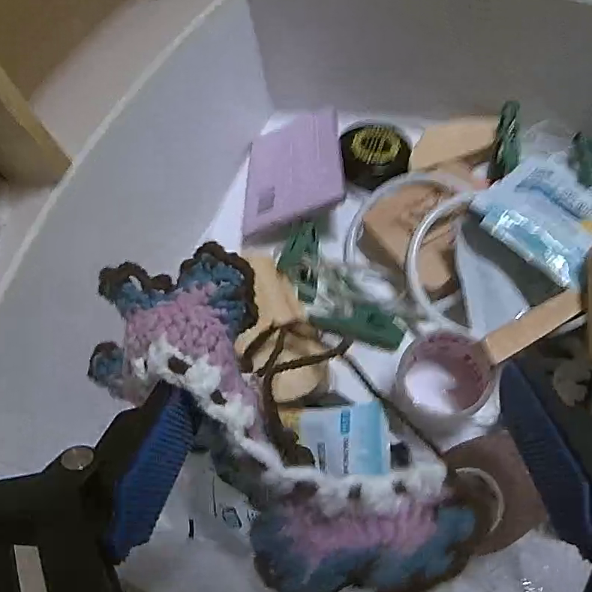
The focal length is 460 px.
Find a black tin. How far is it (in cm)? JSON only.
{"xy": [374, 154], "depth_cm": 27.9}
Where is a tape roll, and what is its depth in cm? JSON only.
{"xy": [444, 379], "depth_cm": 21.0}
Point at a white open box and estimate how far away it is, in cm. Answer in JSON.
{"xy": [429, 45], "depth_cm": 27.1}
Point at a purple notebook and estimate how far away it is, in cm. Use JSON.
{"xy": [290, 176], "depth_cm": 27.4}
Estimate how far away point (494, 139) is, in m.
0.278
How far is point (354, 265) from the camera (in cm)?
25.0
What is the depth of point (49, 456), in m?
0.146
